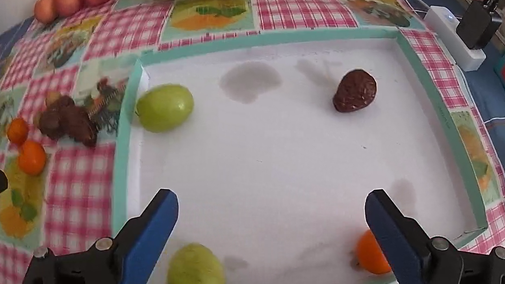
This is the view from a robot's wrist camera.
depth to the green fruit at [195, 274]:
12.3 centimetres
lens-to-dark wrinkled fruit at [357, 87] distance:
20.1 centimetres
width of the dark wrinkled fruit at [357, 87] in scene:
3.3 centimetres
